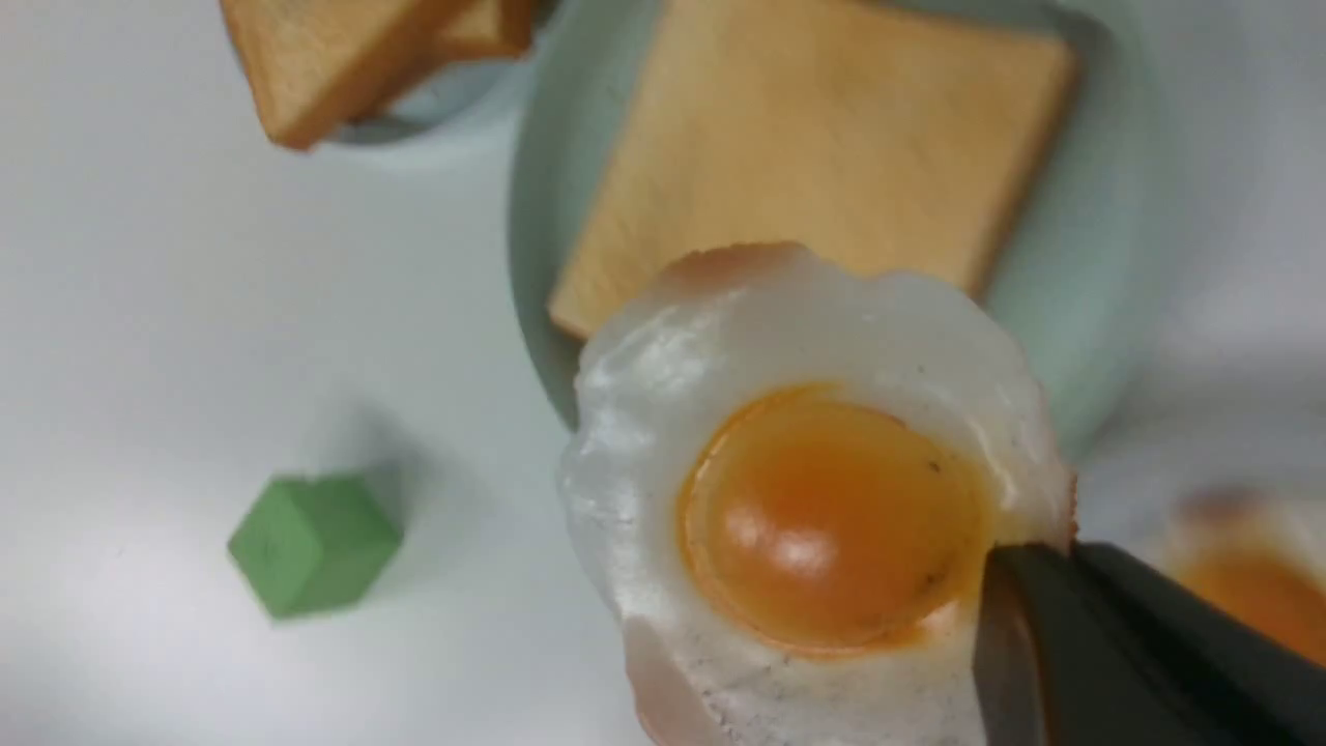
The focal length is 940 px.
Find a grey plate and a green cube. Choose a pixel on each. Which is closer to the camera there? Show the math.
Grey plate: pixel (1079, 283), depth ≈ 23.8 cm
Green cube: pixel (315, 540), depth ≈ 30.2 cm
Comparison: 23.8 < 30.2
Answer: grey plate
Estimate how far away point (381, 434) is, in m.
0.34
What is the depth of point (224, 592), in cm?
36.7
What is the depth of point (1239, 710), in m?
0.08
